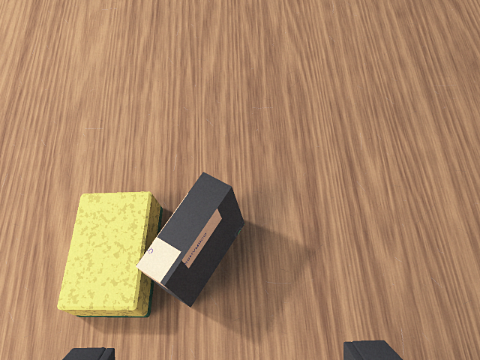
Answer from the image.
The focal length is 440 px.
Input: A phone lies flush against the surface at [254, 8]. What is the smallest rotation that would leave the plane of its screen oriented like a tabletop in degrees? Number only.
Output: 0
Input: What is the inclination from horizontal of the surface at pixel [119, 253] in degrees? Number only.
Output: 0
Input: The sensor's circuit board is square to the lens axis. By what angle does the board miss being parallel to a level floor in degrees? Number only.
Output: 28
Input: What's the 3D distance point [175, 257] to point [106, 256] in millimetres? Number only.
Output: 73
